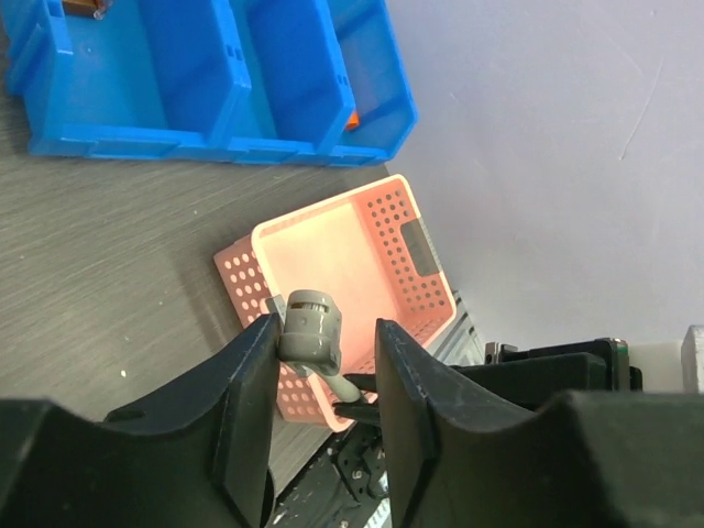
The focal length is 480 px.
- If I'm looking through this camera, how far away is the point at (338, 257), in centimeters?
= 62.4
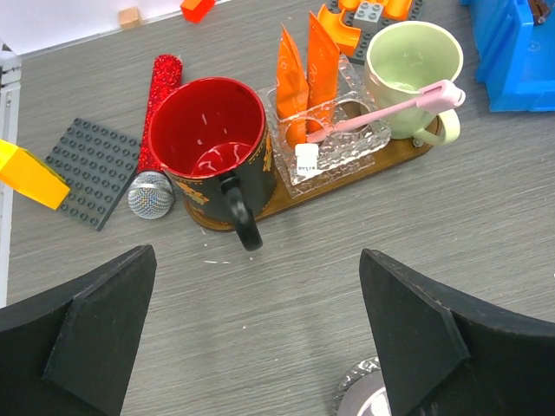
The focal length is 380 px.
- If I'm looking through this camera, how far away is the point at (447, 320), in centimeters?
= 8.1
